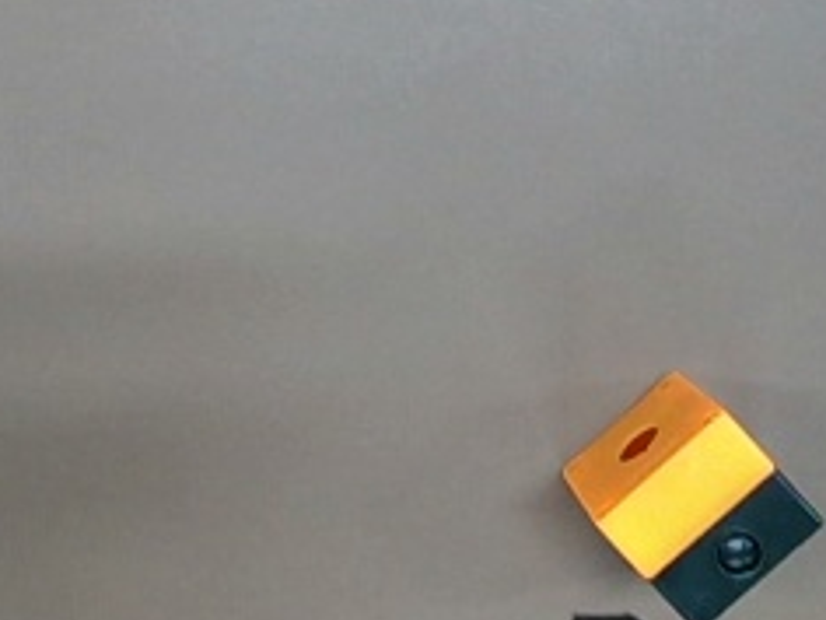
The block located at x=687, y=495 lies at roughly 56 cm from the camera.
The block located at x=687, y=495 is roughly 9 cm across.
